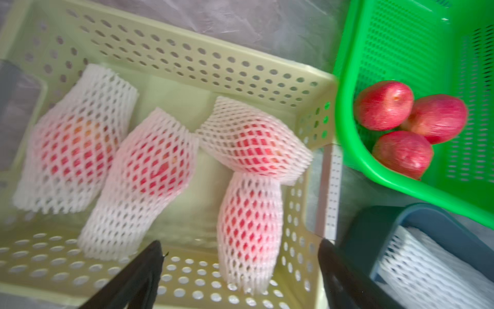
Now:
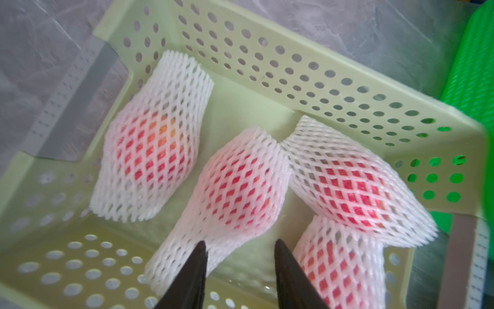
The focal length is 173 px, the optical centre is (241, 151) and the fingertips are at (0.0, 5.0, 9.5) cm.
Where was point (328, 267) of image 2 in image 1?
[237, 207]
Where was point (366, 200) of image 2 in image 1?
[258, 151]
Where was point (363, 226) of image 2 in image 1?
[262, 171]
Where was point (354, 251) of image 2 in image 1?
[253, 190]
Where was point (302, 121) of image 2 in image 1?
[217, 102]
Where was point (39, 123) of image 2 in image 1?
out of view
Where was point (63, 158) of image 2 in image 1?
out of view
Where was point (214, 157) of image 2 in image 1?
[124, 144]
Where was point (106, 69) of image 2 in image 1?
[13, 84]
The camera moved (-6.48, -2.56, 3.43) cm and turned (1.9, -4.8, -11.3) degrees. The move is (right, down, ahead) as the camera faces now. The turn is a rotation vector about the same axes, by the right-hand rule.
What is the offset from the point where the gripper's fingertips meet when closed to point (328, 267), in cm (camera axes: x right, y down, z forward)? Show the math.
Match in image 1: (237, 207)
Lens distortion: small
Without the rotation = (237, 207) rotated by (-1.9, 4.8, 11.3) degrees = (240, 213)
Disparity in x = 240 - 328 = -88 px
Pixels from centre = 240 - 241 = -1 px
Depth = (focal length * move right - pixels from centre * move ahead) / disparity = (173 * (-6.48) - (-1) * 3.43) / (-88) = (-1121.04 - (-3.43)) / (-88) = -1117.61 / (-88) = 12.7 cm
Right of the camera ~ 6.5 cm
Down from the camera ~ 8.0 cm
Offset = (right, down, depth) - fingertips = (6.5, 8.0, 12.7) - (0.0, 5.0, 9.5) = (6.5, 3.0, 3.2) cm
Between the fingers? no
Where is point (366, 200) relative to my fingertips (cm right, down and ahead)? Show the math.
Match in image 1: (258, 151)
Lens distortion: small
Without the rotation = (258, 151) rotated by (-1.9, 4.8, 11.3) degrees = (272, 162)
Disparity in x = 272 - 366 = -94 px
Pixels from centre = 272 - 241 = 31 px
Depth = (focal length * move right - pixels from centre * move ahead) / disparity = (173 * (-6.48) - 31 * 3.43) / (-94) = (-1121.04 - 106.33) / (-94) = -1227.37 / (-94) = 13.1 cm
Right of the camera ~ 9.5 cm
Down from the camera ~ 3.4 cm
Offset = (right, down, depth) - fingertips = (9.5, 3.4, 13.1) - (0.0, 5.0, 9.5) = (9.5, -1.6, 3.6) cm
Between the fingers? no
